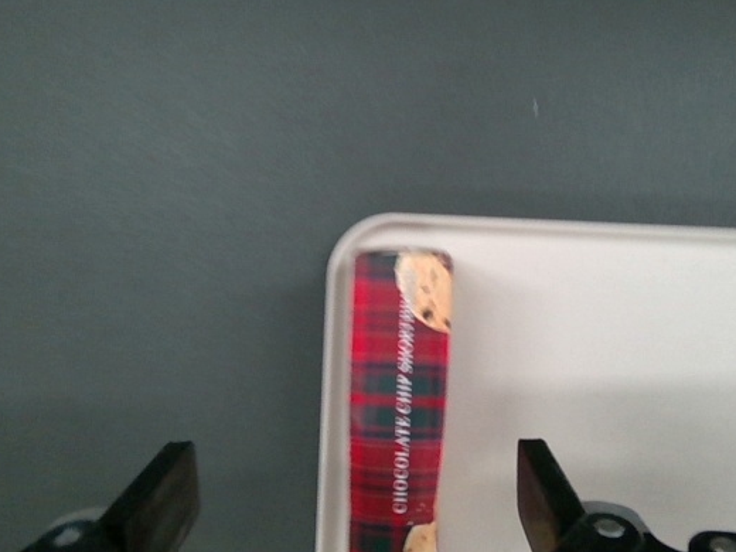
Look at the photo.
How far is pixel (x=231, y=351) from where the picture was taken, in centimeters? 26.2 centimeters.
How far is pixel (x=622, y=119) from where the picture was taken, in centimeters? 25.8 centimeters.
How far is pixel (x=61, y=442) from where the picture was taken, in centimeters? 26.7 centimeters.
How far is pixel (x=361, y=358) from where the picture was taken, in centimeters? 20.2 centimeters.
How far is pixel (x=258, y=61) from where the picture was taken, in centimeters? 25.9 centimeters.
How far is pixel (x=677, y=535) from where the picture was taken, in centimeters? 26.1 centimeters.
